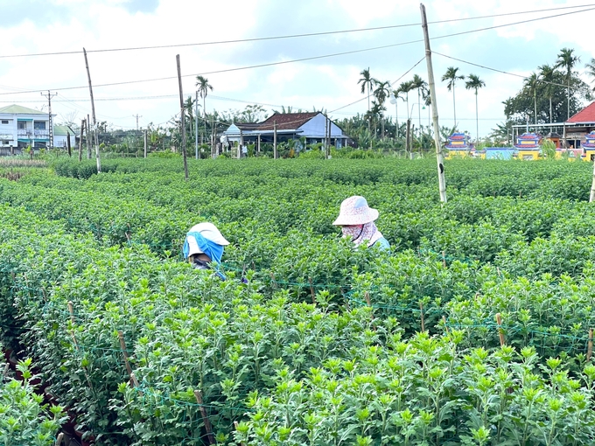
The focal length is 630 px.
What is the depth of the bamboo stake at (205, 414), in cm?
407.4
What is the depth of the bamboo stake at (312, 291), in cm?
690.2
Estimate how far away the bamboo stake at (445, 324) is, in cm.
522.3
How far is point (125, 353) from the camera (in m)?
4.84
